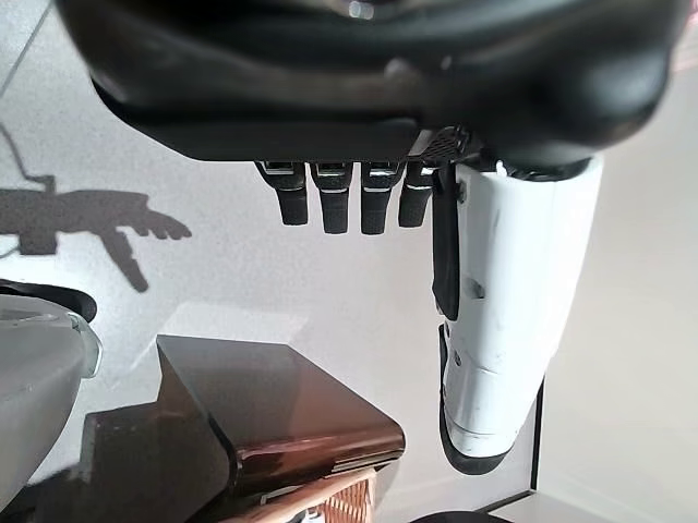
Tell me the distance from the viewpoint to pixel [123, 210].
~586 mm
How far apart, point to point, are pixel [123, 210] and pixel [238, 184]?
~210 mm
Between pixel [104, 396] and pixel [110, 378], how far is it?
~28 mm
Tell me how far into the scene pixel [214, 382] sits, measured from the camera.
~484 mm
